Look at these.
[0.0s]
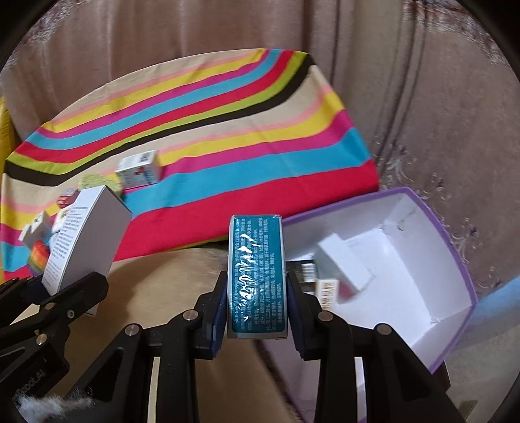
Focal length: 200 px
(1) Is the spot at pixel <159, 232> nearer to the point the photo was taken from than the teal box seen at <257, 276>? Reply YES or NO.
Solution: NO.
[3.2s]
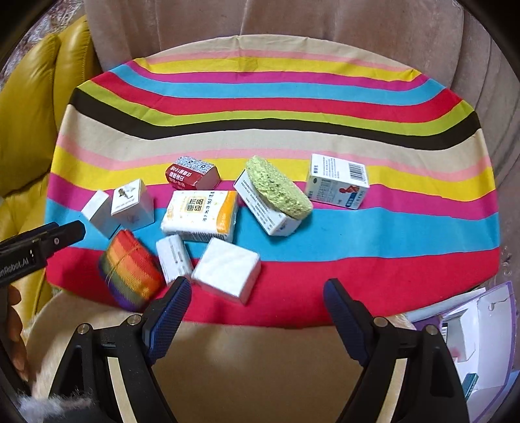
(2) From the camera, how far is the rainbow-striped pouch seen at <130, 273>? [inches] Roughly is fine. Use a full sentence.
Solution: The range from the camera to the rainbow-striped pouch seen at <130, 273> is 6 in.
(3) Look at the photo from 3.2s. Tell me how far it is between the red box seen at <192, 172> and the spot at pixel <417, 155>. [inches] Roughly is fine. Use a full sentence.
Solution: The real-world distance between the red box seen at <192, 172> and the spot at pixel <417, 155> is approximately 16 in.
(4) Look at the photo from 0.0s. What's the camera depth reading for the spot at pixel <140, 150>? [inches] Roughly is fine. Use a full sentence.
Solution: Judging by eye, the spot at pixel <140, 150> is 14 in from the camera.
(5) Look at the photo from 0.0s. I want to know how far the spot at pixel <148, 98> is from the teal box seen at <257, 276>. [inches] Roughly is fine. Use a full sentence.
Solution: In the real scene, the spot at pixel <148, 98> and the teal box seen at <257, 276> are separated by 26 in, point to point.
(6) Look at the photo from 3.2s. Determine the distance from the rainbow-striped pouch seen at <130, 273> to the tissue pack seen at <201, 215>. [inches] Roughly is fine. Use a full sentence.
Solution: The real-world distance between the rainbow-striped pouch seen at <130, 273> and the tissue pack seen at <201, 215> is approximately 3 in.
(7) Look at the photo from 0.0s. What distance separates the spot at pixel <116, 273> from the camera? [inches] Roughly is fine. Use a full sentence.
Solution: In camera coordinates, the spot at pixel <116, 273> has a depth of 7 in.
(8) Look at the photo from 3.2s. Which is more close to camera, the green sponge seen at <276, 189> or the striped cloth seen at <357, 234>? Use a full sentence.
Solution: Between the green sponge seen at <276, 189> and the striped cloth seen at <357, 234>, the one more in the foreground is the green sponge.
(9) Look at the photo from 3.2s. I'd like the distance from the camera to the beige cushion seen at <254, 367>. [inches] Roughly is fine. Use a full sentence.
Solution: The beige cushion seen at <254, 367> is at a depth of 5 in.
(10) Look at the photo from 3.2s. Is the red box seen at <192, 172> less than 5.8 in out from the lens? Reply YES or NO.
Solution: NO.
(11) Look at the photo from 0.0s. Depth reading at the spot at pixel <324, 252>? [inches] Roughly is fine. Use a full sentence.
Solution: The z-distance from the camera to the spot at pixel <324, 252> is 10 in.
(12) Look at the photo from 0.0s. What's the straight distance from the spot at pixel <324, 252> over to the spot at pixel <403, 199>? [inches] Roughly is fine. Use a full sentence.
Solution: The spot at pixel <324, 252> and the spot at pixel <403, 199> sit about 7 in from each other.
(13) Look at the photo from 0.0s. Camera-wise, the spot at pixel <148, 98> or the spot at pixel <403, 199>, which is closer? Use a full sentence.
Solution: For the spot at pixel <148, 98> versus the spot at pixel <403, 199>, closer to the camera is the spot at pixel <403, 199>.
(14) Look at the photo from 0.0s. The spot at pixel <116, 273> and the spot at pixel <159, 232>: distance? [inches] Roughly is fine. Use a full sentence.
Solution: The direct distance between the spot at pixel <116, 273> and the spot at pixel <159, 232> works out to 3 in.
